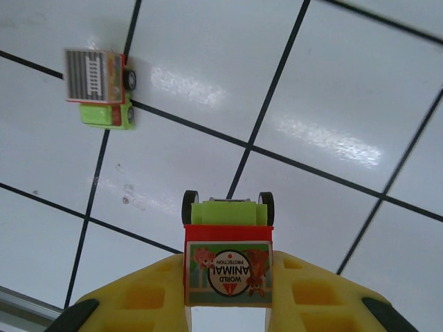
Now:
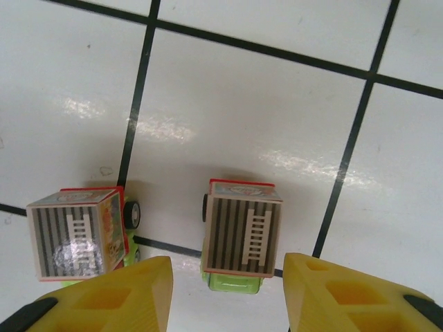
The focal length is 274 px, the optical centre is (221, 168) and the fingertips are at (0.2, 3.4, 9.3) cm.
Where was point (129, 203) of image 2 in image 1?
[127, 71]
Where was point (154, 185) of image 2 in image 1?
[146, 61]
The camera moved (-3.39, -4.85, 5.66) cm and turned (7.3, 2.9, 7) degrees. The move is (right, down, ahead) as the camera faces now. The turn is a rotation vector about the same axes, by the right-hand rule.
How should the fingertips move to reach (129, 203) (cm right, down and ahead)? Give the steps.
Match in image 1: (127, 71)
Lens distortion: small
With the camera's turn undone = (127, 71) rotated by (-7.3, -2.9, -7) degrees = (106, 120)
Disparity in y = 120 - 203 = -83 px
Pixels from centre = 120 - 168 = -48 px
Depth = (focal length * move down - pixels from centre * move ahead) / disparity = (274 * (-4.85) - (-48) * 5.66) / (-83) = (-1328.9 - (-271.68)) / (-83) = -1057.22 / (-83) = 12.7 cm
Right of the camera = (x - centre x) * depth / focal length = (129 - 221) * 12.7 / 274 = -4.3 cm
Down from the camera = (y - centre y) * depth / focal length = (203 - 168) * 12.7 / 274 = 1.6 cm
From the fingertips = (right, down, depth) - fingertips = (-4.3, 1.6, 12.7) - (0.2, 3.4, 9.3) = (-4.5, -1.8, 3.4) cm
Between the fingers? no
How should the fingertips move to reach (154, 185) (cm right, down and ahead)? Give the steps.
Match in image 1: (146, 61)
Lens distortion: small
With the camera's turn undone = (146, 61) rotated by (-7.3, -2.9, -7) degrees = (124, 108)
Disparity in y = 108 - 185 = -77 px
Pixels from centre = 108 - 168 = -60 px
Depth = (focal length * move down - pixels from centre * move ahead) / disparity = (274 * (-4.85) - (-60) * 5.66) / (-77) = (-1328.9 - (-339.6)) / (-77) = -989.3 / (-77) = 12.8 cm
Right of the camera = (x - centre x) * depth / focal length = (154 - 221) * 12.8 / 274 = -3.1 cm
Down from the camera = (y - centre y) * depth / focal length = (185 - 168) * 12.8 / 274 = 0.8 cm
From the fingertips = (right, down, depth) - fingertips = (-3.1, 0.8, 12.8) - (0.2, 3.4, 9.3) = (-3.3, -2.6, 3.5) cm
Between the fingers? no
